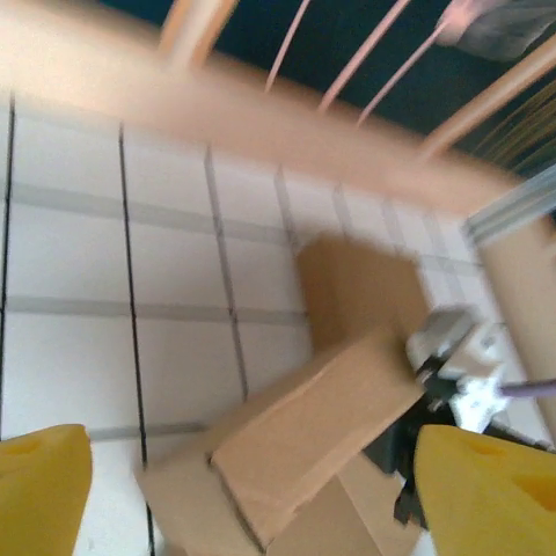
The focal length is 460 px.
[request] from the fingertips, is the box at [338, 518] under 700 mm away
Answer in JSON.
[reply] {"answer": true}
